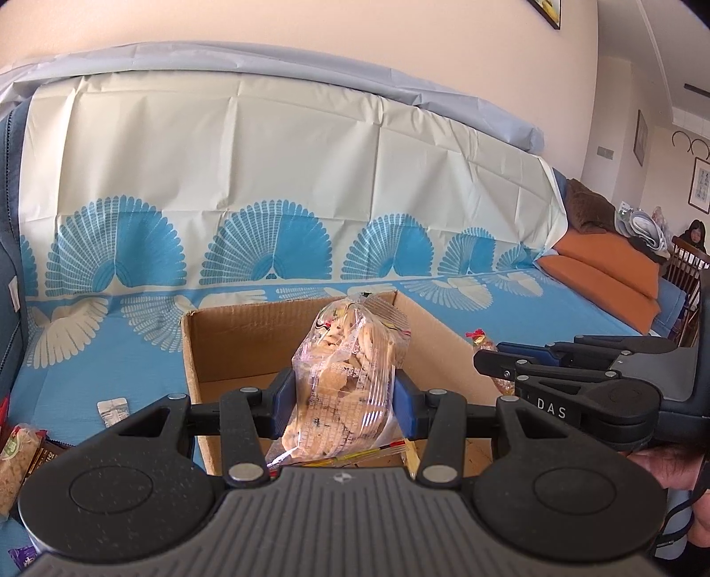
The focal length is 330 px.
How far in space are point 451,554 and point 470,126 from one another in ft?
3.421

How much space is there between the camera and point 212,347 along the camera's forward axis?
350 millimetres

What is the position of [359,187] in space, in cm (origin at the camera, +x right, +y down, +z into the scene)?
(3.0, -23.6, 68.1)

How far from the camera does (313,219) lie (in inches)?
25.46

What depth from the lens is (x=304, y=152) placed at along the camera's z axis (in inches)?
23.41

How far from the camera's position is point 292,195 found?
0.607m

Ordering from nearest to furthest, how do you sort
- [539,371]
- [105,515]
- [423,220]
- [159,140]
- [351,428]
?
[105,515], [351,428], [539,371], [159,140], [423,220]

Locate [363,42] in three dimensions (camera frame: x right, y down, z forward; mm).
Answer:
(47, -673, 678)

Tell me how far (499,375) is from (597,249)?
1223 mm

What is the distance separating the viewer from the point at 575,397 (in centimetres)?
12.9

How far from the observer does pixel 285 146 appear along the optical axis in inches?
22.49

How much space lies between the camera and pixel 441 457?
6.6 cm

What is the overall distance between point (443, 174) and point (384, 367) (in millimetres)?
777

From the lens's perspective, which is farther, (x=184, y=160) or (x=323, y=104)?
(x=323, y=104)

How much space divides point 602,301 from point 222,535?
1.266 metres

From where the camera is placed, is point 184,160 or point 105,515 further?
point 184,160

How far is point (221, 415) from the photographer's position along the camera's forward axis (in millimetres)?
83

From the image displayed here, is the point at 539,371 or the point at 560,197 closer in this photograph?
the point at 539,371

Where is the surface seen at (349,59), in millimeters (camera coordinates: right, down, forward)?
(12, -601, 675)

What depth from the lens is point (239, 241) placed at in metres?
0.573

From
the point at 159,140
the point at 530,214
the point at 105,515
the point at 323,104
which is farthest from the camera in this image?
the point at 530,214

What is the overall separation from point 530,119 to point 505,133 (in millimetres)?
371

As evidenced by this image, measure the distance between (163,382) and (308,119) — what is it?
1.738 ft
